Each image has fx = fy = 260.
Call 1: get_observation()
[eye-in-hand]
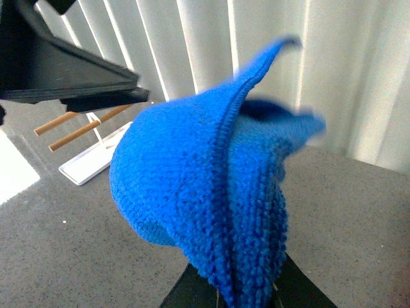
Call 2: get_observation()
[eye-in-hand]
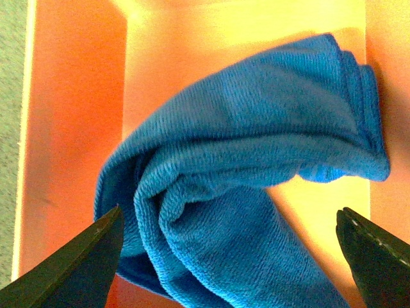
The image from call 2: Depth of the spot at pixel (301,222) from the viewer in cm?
20.0 centimeters
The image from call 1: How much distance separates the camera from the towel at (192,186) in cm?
7.1 centimeters
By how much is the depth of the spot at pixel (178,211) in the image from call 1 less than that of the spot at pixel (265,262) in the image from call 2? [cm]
9.4 centimeters
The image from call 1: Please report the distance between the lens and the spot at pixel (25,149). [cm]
79.6 centimeters
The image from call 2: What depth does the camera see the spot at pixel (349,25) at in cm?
20.7 centimeters
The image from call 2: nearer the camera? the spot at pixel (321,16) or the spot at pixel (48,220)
the spot at pixel (48,220)
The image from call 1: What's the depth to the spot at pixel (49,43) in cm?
13.8 centimeters
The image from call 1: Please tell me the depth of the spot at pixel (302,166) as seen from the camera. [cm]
54.1 centimeters
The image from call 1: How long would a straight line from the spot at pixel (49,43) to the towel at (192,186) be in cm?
12.7 centimeters
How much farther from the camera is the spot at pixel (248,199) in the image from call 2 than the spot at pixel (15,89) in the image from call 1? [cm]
3.8 centimeters
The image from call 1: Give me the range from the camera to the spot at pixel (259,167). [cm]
7.2 centimeters
